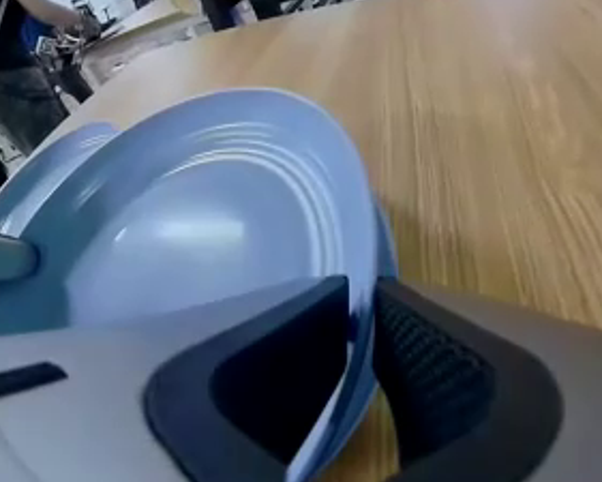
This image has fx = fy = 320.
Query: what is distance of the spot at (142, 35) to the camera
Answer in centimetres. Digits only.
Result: 109.7
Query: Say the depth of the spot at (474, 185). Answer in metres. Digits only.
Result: 0.196
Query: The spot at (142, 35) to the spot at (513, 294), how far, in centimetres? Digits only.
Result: 147.7
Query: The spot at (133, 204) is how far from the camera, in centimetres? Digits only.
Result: 21.8
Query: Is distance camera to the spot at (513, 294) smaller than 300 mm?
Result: yes
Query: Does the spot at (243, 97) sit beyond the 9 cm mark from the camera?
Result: yes
